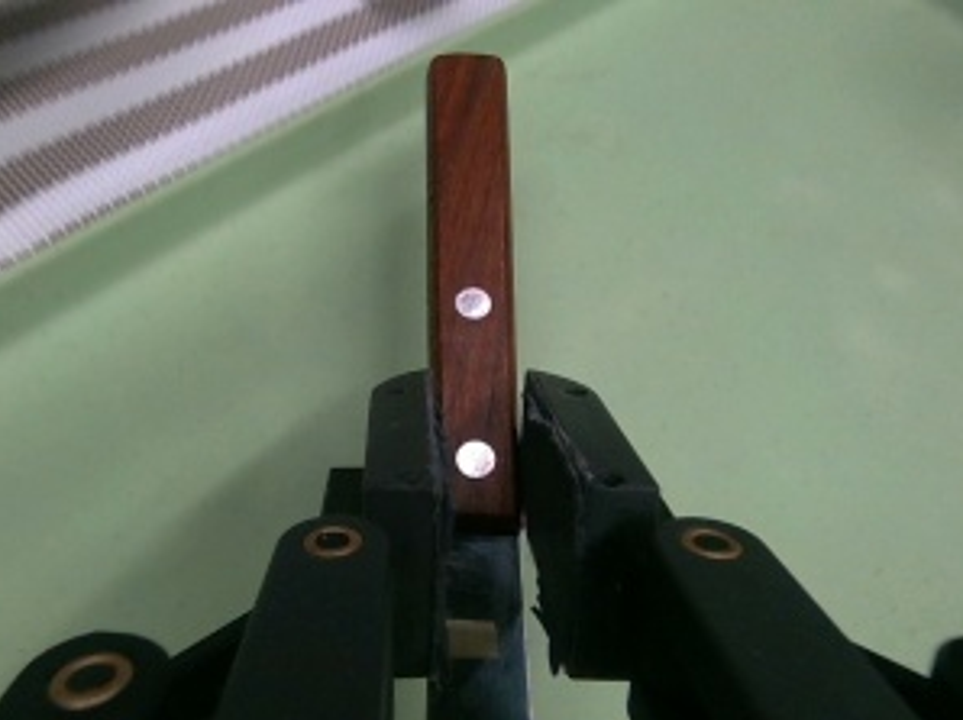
How far back from the lens is the reddish wooden handle? That's 12.7 cm.
how wide the reddish wooden handle is? Best guess: 1.2 cm.
